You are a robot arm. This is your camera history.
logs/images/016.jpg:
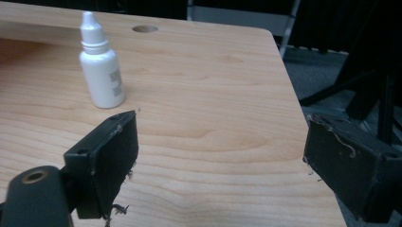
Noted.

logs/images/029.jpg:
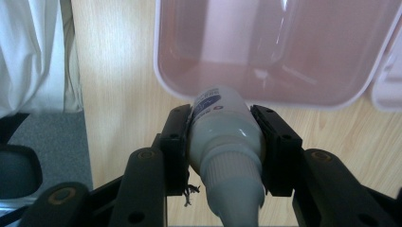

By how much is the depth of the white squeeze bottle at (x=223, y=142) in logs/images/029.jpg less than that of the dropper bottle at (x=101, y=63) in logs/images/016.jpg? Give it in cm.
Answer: 10 centimeters
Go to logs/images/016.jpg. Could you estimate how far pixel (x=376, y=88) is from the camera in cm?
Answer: ~108 centimeters
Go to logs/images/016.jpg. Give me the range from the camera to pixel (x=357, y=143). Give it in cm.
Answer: ~7 centimeters
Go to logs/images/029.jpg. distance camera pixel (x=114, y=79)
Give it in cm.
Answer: ~26 centimeters
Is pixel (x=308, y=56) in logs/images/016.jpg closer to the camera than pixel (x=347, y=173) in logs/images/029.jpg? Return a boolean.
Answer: false
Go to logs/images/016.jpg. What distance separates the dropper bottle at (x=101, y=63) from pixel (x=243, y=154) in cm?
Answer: ~14 centimeters
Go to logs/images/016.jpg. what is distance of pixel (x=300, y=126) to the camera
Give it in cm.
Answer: ~20 centimeters
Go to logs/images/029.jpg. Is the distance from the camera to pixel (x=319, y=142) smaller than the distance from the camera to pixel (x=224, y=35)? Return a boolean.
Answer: false
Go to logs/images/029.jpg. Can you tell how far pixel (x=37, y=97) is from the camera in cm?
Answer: ~30 centimeters
